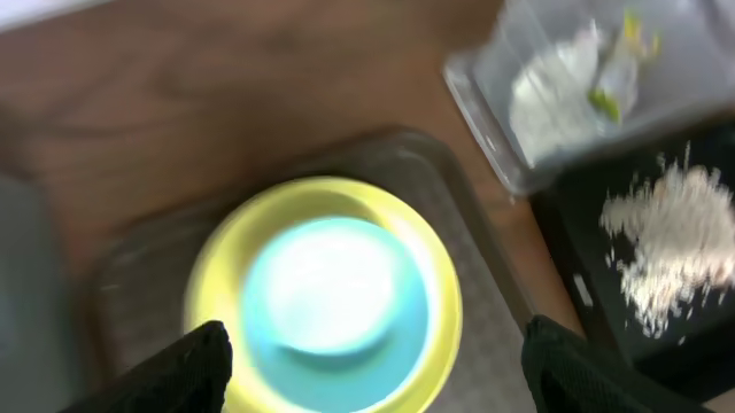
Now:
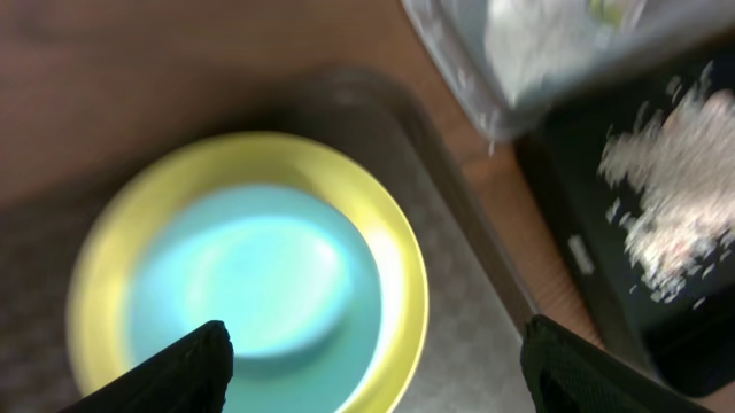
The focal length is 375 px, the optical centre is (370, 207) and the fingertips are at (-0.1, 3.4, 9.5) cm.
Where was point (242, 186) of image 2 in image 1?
[321, 218]
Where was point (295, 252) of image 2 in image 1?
[359, 273]
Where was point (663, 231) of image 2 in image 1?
[652, 276]
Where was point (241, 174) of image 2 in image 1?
[320, 209]
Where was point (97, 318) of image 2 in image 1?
[206, 314]
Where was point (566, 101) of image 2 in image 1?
[574, 167]
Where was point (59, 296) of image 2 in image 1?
[175, 295]
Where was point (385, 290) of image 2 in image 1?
[427, 307]
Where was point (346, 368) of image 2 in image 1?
[392, 369]
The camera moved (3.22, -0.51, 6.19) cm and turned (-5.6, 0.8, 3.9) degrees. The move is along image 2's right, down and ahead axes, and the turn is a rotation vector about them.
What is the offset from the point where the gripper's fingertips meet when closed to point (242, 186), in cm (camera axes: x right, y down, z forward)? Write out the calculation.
In image 1: (321, 218)
Lens distortion: small
Corrected for the turn = (321, 218) rotated by (5.6, -0.8, -3.9) degrees = (315, 185)
Disparity in x = 315 - 242 = 73 px
Pixels from centre = 315 - 370 = -55 px
Depth = (focal length * move right - pixels from centre * move ahead) / disparity = (375 * 3.22 - (-55) * 6.19) / 73 = (1207.5 - (-340.45)) / 73 = 1547.95 / 73 = 21.2 cm
Right of the camera = (x - centre x) * depth / focal length = (242 - 370) * 21.2 / 375 = -7.2 cm
Down from the camera = (y - centre y) * depth / focal length = (186 - 207) * 21.2 / 375 = -1.2 cm
Offset = (right, down, depth) - fingertips = (-7.2, -1.2, 21.2) - (-0.1, 3.4, 9.5) = (-7.1, -4.6, 11.7) cm
Between the fingers? no
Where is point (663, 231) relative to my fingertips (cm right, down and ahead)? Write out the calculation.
In image 1: (652, 276)
Lens distortion: small
Corrected for the turn = (652, 276) rotated by (5.6, -0.8, -3.9) degrees = (644, 220)
Disparity in x = 644 - 663 = -19 px
Pixels from centre = 644 - 370 = 274 px
Depth = (focal length * move right - pixels from centre * move ahead) / disparity = (375 * 3.22 - 274 * 6.19) / (-19) = (1207.5 - 1696.06) / (-19) = -488.56 / (-19) = 25.7 cm
Right of the camera: about 20.3 cm
Down from the camera: about 1.7 cm
Offset = (right, down, depth) - fingertips = (20.3, 1.7, 25.7) - (-0.1, 3.4, 9.5) = (20.4, -1.7, 16.2) cm
Between the fingers? no
